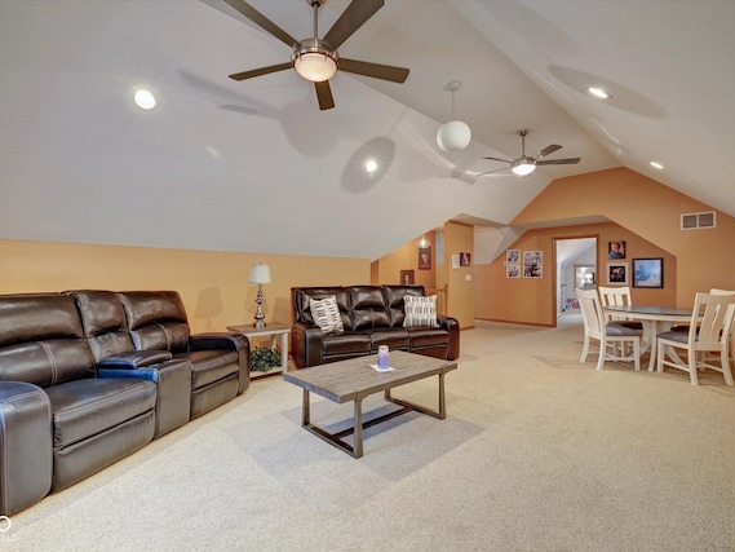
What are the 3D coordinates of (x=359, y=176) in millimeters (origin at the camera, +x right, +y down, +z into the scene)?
(-95, -1252, 4473)

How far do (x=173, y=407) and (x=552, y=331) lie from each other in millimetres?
6912

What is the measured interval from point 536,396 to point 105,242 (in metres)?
4.48

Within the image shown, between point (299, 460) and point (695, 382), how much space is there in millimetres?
4117

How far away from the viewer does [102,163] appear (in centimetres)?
296

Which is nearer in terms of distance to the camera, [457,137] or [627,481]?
[627,481]

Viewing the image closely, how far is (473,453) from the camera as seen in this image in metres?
2.32

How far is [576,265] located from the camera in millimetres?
11381

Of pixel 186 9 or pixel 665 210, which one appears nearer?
pixel 186 9

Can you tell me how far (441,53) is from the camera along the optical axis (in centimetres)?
306

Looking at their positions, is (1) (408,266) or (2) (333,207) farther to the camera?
(1) (408,266)

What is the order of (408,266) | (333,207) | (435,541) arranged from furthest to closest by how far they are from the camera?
(408,266) > (333,207) > (435,541)

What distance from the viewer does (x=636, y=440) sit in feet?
8.16

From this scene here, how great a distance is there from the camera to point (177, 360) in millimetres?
2753

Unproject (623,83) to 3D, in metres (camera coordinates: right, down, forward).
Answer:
(1.67, -1.25, 2.30)

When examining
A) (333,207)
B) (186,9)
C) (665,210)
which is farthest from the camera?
(665,210)

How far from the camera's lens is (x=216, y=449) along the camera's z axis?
241cm

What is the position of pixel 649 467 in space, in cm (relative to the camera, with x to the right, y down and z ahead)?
(171, 116, 214)

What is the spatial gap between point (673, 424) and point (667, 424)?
0.16 feet

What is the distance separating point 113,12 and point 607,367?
19.1ft

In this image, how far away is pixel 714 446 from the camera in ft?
7.82

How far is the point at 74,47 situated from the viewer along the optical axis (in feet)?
7.73

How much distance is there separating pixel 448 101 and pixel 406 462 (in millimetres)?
3637
